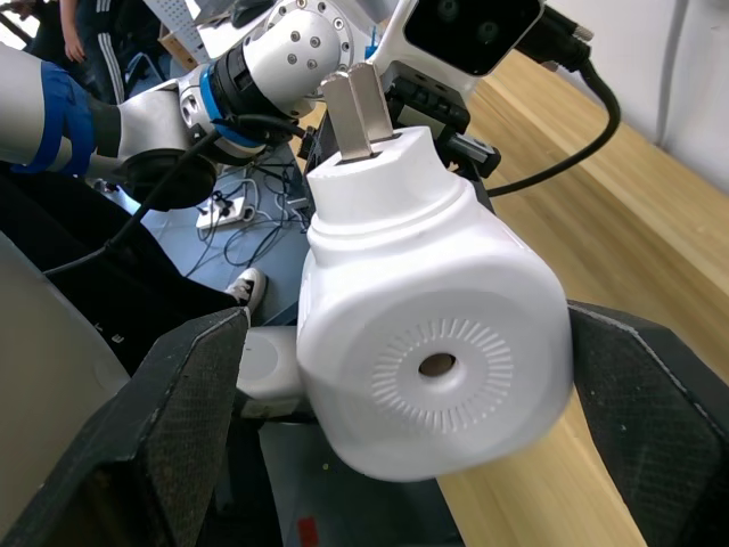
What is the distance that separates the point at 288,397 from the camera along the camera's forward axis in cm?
46.1

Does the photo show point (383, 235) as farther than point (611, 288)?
No

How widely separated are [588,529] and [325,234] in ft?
1.03

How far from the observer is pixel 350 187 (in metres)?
0.09

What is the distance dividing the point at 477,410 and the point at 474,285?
0.03 meters

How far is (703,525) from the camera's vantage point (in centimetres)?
6.0

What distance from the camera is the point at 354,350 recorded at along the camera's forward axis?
87 millimetres

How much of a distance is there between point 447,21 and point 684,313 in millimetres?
294

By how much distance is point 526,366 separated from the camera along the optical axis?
9.3 centimetres

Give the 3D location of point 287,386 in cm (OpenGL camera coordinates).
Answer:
(-8.0, -12.0, -46.0)

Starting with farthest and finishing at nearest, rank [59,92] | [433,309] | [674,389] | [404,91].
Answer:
[59,92] → [404,91] → [433,309] → [674,389]

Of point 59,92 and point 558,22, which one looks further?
point 59,92

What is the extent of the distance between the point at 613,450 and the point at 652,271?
13.33 inches

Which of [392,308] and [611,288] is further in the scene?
[611,288]

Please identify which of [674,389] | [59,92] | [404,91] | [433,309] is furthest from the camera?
[59,92]

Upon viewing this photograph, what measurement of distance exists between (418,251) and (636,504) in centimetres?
5.6

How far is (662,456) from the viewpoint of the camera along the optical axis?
0.07 m

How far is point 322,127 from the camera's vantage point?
0.16m

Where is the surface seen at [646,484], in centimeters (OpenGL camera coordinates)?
(4.4, -3.4, -6.9)

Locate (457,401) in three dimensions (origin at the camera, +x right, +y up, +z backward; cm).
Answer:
(2.0, -2.8, -9.7)

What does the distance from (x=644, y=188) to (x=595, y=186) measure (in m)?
0.04

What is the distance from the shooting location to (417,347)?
0.293 feet

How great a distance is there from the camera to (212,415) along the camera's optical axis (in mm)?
81
